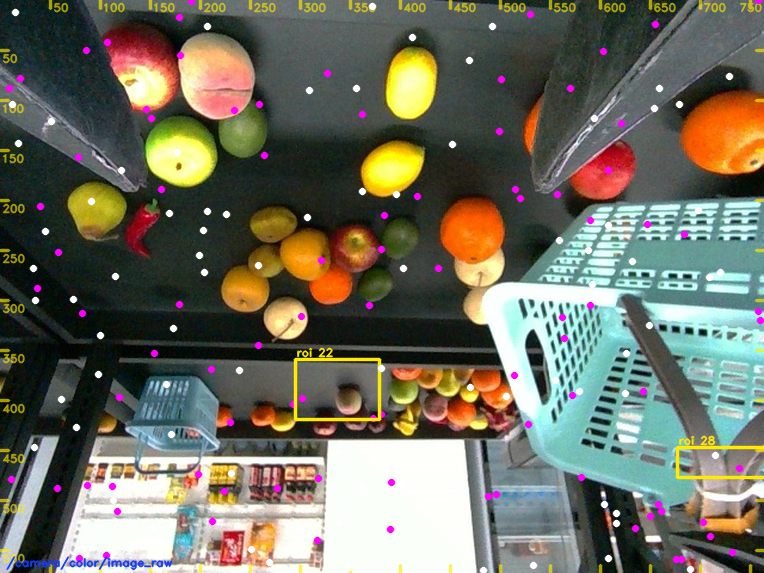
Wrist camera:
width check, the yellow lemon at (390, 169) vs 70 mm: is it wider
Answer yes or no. yes
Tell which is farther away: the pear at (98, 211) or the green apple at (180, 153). pear
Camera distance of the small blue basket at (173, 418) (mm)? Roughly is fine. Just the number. 1311
